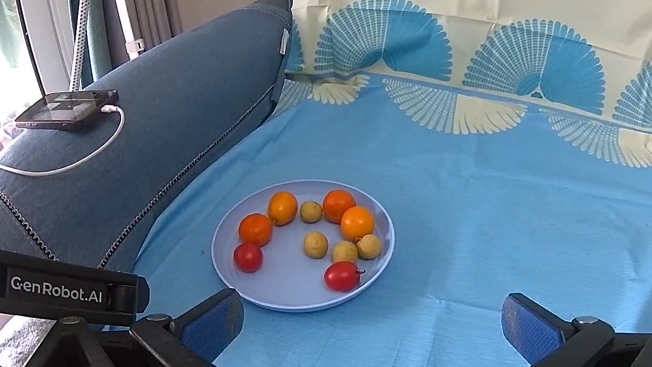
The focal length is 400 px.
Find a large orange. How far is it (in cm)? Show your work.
Location: (337, 202)
Edge pixels: (324, 217), (348, 191)
Apparent span = √((348 − 324)² + (217 − 191)²) = 35 px
Real span ≈ 3.9 cm
Depth = focal length × real span / apparent span = 400 × 3.9 / 35 = 44.6 cm
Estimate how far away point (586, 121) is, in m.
0.636
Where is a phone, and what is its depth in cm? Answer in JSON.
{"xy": [58, 110], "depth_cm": 35.9}
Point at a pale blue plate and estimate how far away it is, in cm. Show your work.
Location: (289, 279)
Edge pixels: (212, 246), (394, 246)
Apparent span = 394 − 212 = 182 px
Real span ≈ 19.5 cm
Depth = focal length × real span / apparent span = 400 × 19.5 / 182 = 42.9 cm
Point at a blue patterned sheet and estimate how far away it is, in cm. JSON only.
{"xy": [568, 211], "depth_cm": 47.2}
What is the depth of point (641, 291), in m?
0.359
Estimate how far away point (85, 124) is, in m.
0.345
